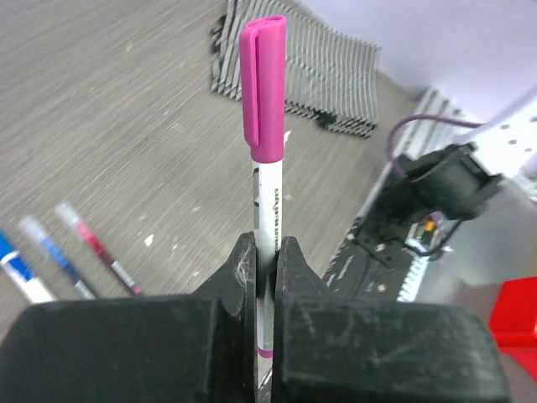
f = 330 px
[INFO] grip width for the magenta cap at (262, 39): 0.013 meters.
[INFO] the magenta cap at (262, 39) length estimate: 0.041 meters.
